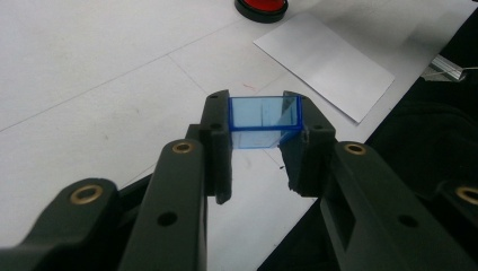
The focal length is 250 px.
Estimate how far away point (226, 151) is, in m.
0.088
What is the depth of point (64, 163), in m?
0.178
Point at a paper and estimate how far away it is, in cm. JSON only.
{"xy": [347, 78], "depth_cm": 28.0}
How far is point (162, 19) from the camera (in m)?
0.274
